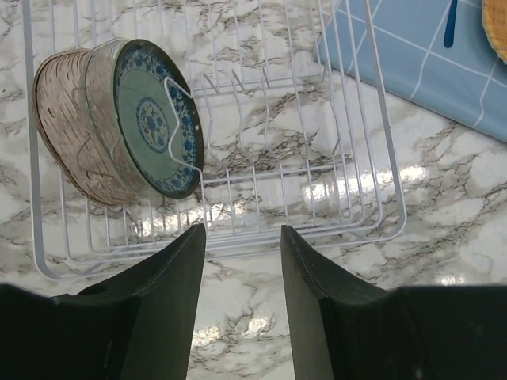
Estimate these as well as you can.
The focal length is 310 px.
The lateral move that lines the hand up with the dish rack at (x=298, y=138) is 2.3 in right.
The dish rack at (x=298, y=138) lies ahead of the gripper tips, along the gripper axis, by 8.3 in.
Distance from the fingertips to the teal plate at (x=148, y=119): 7.7 in.
